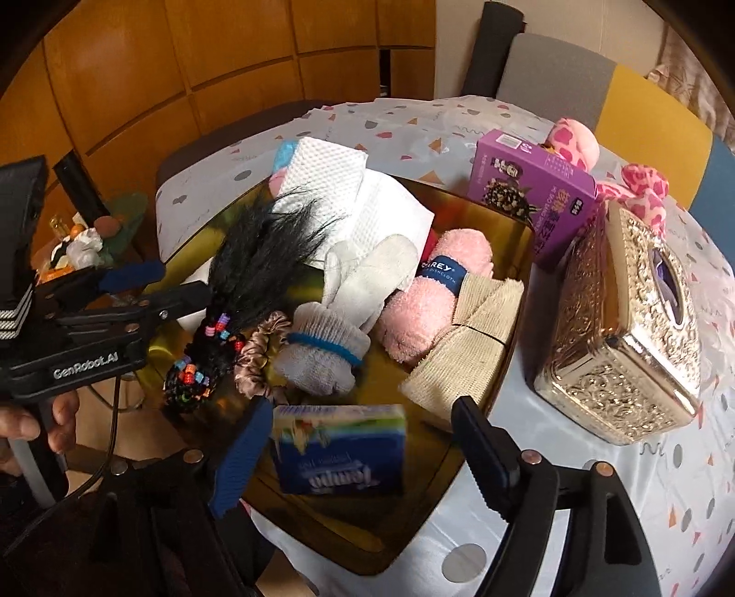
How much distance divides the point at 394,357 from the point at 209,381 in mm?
137

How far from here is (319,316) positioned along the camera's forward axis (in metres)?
0.170

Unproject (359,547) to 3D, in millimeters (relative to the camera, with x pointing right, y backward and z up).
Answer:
(-1, -135, -143)

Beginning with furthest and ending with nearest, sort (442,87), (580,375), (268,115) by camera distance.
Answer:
(442,87)
(268,115)
(580,375)

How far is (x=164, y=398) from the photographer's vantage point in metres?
0.163

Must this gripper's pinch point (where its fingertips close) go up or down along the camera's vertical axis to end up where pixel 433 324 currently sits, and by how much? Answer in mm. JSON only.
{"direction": "up", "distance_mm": 34}

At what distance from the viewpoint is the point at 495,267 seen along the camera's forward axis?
248mm

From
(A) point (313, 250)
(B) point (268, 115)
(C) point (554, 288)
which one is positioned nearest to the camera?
(A) point (313, 250)

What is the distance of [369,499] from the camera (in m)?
0.155

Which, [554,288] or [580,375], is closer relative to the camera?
[580,375]

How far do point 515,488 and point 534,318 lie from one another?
198mm

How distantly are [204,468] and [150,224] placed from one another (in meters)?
1.002

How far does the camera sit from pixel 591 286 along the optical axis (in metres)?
0.143

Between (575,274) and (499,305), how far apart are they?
0.091 metres

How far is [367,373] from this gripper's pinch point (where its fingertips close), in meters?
0.072

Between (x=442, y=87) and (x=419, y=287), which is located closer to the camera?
(x=419, y=287)

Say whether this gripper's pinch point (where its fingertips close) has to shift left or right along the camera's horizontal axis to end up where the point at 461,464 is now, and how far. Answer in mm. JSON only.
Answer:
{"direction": "right", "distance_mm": 46}

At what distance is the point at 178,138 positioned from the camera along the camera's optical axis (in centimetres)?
59.5

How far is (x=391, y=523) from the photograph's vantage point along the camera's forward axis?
0.473 ft

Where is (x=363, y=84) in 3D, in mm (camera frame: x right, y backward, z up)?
(8, -877, 994)

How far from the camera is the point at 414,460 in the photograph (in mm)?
166

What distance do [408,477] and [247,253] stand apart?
183 mm

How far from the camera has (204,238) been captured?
243 millimetres

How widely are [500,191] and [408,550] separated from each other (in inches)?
11.81

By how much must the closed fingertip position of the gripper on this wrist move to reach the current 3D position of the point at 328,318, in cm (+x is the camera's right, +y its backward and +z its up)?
(-2.1, -4.0, 3.8)

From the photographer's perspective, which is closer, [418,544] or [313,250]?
[418,544]

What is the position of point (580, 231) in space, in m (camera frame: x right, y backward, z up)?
(0.200, -0.191, 0.082)
